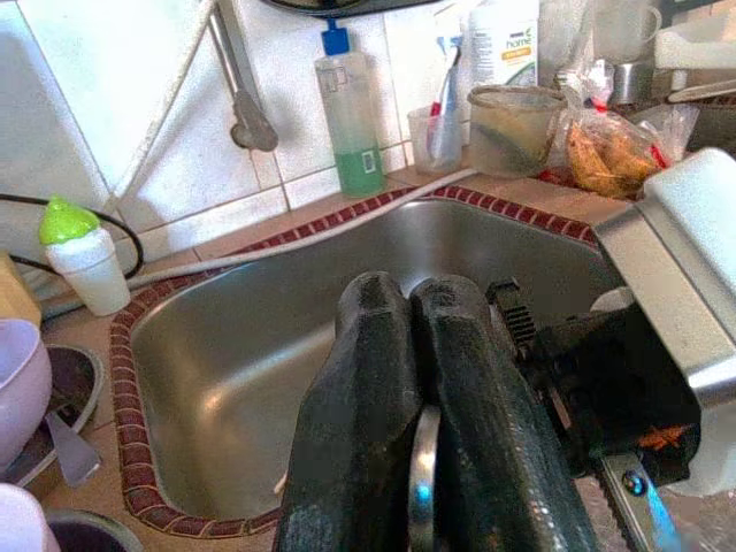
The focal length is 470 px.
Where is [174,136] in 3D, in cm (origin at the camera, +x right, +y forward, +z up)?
(-22.4, 52.4, 15.8)

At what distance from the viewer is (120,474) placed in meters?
0.277

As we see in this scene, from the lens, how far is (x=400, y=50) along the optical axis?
0.638m

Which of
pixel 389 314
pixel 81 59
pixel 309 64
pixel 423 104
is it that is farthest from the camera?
pixel 423 104

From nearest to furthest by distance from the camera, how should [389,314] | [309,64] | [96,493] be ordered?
[389,314] → [96,493] → [309,64]

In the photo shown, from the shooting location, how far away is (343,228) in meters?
0.558

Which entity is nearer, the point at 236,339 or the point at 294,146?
the point at 236,339

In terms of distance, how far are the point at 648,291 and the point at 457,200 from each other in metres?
0.494

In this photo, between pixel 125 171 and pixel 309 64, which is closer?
pixel 125 171

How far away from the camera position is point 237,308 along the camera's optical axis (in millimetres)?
524

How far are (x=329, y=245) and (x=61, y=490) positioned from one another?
355 millimetres

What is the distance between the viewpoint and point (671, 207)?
90 mm

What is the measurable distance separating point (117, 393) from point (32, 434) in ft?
0.208

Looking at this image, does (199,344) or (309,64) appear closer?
(199,344)

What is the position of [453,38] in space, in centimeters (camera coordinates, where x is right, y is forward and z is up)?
(10.3, 56.6, 29.2)

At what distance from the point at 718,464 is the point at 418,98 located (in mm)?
644

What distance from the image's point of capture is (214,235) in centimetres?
58.2

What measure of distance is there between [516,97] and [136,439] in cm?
56.7

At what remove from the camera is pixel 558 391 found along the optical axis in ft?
0.388

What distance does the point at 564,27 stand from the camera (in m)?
0.685

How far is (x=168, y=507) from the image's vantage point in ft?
0.841

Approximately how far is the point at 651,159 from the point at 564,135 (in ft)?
0.319

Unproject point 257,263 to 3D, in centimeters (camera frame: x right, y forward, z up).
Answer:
(-12.8, 52.2, 1.2)
